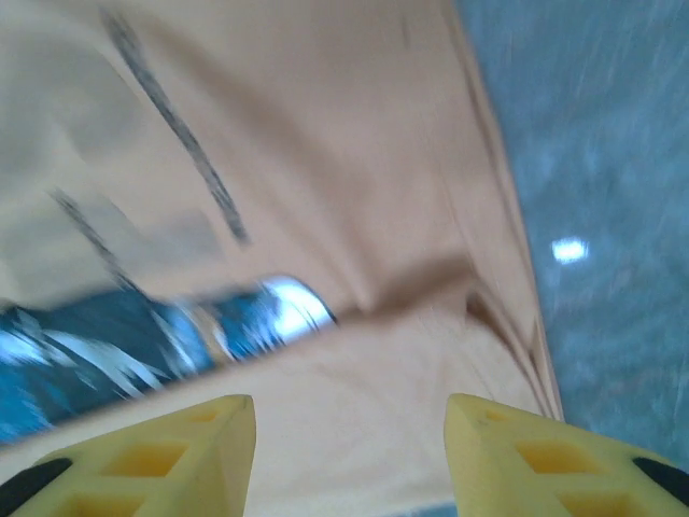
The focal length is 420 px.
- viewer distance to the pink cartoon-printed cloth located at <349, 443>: not in frame
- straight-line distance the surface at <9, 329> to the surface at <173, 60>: 157 millimeters
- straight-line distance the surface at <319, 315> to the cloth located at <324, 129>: 74 millimeters
